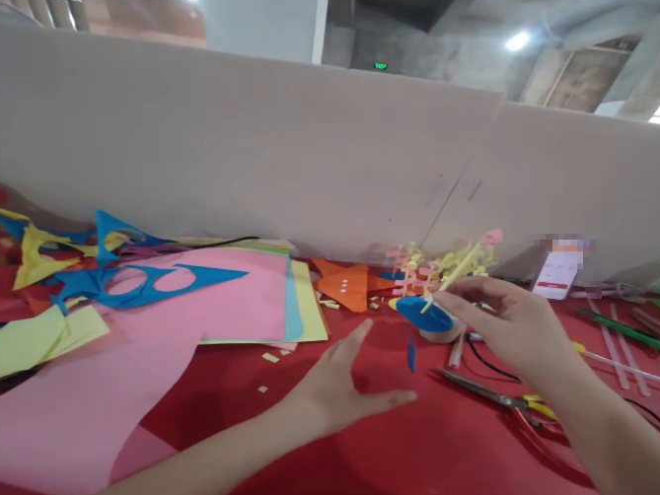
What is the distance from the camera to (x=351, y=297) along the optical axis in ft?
1.652

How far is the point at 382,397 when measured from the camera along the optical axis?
0.839 feet

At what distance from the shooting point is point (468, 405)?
1.056 ft

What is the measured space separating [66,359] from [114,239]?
12.57 inches

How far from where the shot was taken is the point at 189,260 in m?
0.507

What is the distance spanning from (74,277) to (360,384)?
44.2 centimetres

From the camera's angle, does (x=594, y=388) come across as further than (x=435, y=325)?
No

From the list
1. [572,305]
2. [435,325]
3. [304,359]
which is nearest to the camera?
[435,325]

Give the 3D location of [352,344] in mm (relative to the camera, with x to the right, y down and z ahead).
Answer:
(23, 131, 302)

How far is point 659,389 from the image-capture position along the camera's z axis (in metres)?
0.378

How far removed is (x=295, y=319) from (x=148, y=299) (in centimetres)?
19.7

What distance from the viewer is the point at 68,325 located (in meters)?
0.369

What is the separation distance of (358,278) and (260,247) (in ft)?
0.625

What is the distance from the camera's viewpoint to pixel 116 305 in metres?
0.406

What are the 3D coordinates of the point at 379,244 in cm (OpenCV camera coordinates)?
(10.1, -0.4, 61.9)

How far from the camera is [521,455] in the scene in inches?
10.72

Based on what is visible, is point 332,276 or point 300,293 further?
point 332,276

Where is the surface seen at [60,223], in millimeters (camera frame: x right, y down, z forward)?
(-481, -53, 593)

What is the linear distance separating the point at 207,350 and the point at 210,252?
0.229 m

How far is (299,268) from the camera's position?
0.556m

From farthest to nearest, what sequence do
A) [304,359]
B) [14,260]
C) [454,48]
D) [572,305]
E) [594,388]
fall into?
[454,48], [572,305], [14,260], [304,359], [594,388]

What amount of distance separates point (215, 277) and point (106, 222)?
0.625 ft
